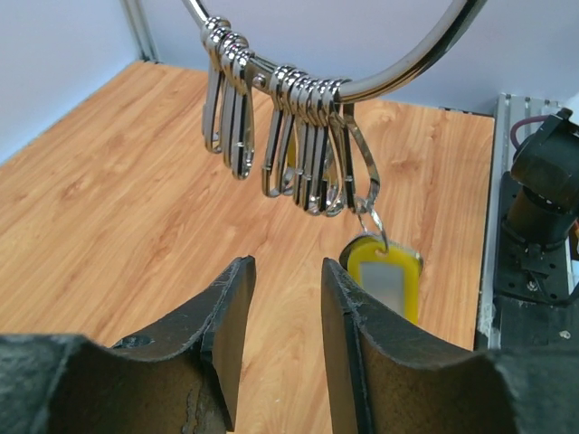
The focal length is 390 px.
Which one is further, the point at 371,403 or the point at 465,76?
the point at 465,76

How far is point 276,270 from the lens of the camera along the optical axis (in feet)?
1.481

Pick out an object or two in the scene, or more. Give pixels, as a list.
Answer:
- large thin silver wire keyring (390, 77)
- yellow plastic key tag (382, 284)

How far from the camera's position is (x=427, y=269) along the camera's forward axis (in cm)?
44.3

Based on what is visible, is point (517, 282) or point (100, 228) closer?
point (517, 282)

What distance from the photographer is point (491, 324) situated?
395 mm

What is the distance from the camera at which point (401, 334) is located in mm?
80

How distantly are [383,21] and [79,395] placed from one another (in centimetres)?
73.0

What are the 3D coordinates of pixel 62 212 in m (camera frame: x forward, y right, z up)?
(0.533, -0.312, 0.007)

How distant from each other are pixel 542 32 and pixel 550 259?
0.372 metres

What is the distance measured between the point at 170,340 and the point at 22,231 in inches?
21.61

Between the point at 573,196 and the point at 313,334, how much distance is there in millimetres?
274

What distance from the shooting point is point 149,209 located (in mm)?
528

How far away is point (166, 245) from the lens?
48.4 centimetres

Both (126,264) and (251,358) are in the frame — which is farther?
(126,264)

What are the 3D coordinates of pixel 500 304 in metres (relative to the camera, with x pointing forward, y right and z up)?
(0.408, 0.222, -0.092)

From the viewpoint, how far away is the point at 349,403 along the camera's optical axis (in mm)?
86

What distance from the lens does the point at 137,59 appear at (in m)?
0.857
